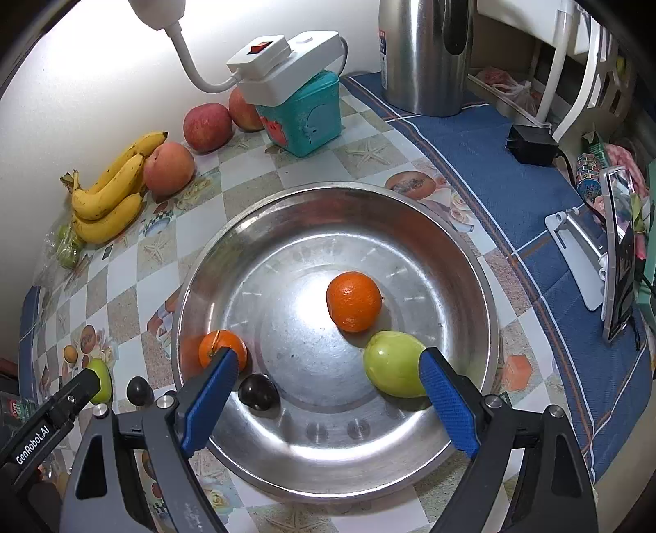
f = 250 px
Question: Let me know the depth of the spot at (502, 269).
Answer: Close to 7.0 inches.

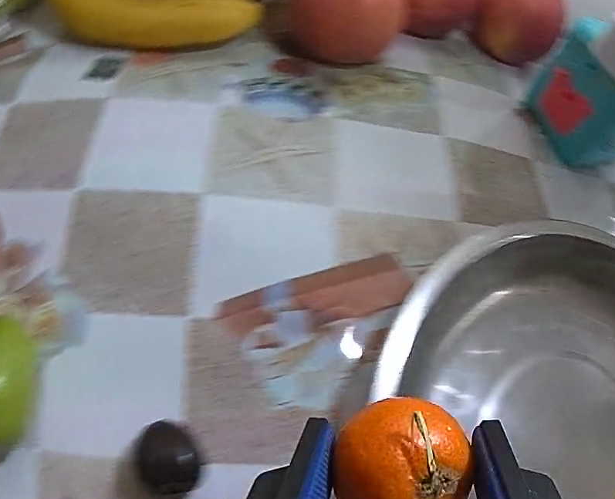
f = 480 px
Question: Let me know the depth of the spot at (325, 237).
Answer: Close to 9.0 inches.

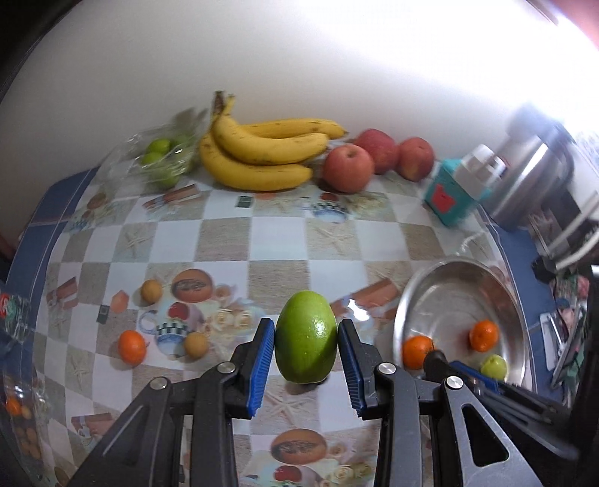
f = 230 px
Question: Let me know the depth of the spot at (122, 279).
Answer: Close to 8.8 inches.

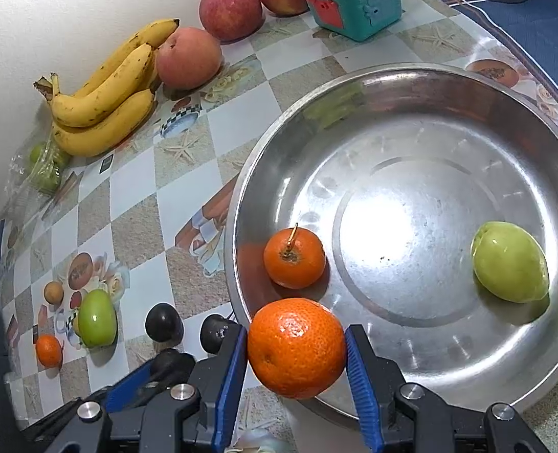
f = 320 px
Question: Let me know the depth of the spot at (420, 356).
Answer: Close to 6.1 inches.

